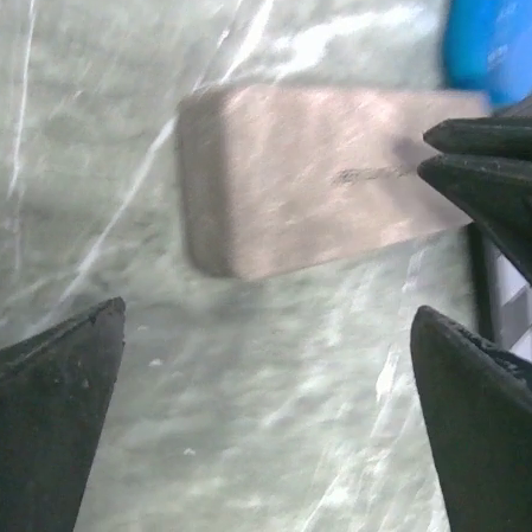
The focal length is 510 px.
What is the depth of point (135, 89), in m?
0.173
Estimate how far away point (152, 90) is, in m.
0.177
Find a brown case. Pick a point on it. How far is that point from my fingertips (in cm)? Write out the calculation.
Where the fingertips would meet: at (265, 311), depth ≈ 14.9 cm
Brown case: at (319, 177), depth ≈ 18.7 cm
Ahead = object depth - fingertip depth = 18.7 - 14.9 = 3.8 cm
Right of the fingertips ≈ 1.8 cm
Down from the fingertips ≈ -4.4 cm
Straight-line distance = √(ahead² + right² + down²) = √(3.8² + 1.8² + (-4.4)²) = 6.1 cm
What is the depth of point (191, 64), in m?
0.185
